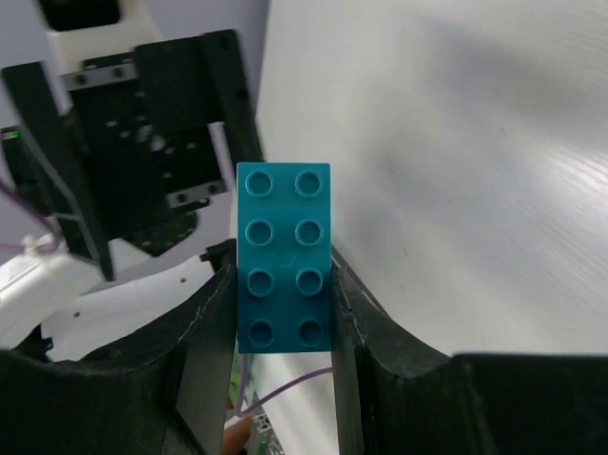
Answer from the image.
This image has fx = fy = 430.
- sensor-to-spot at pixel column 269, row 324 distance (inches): 5.4
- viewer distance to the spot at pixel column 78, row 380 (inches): 1.7
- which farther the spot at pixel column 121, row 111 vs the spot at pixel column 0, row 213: spot at pixel column 0, row 213
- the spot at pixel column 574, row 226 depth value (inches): 11.1
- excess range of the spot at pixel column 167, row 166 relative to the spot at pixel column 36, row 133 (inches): 2.1
